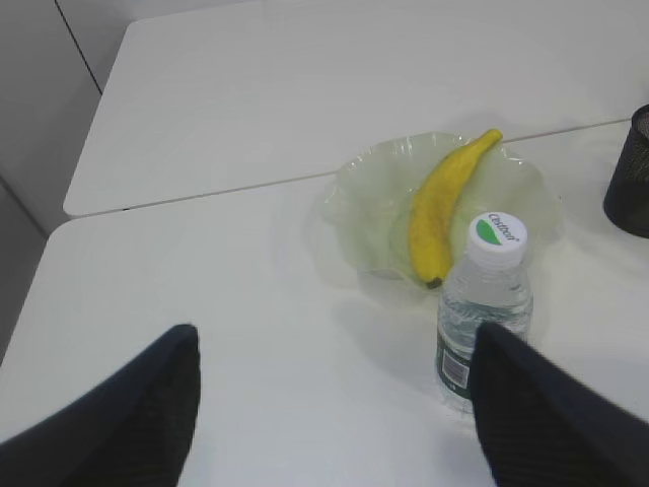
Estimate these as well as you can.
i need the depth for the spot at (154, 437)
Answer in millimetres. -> 94 millimetres
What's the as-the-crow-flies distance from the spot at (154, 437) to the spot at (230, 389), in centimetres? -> 35.1 centimetres
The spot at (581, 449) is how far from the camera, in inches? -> 2.8 inches
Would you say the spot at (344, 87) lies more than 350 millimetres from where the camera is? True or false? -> True
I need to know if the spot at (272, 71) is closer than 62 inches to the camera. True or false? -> True
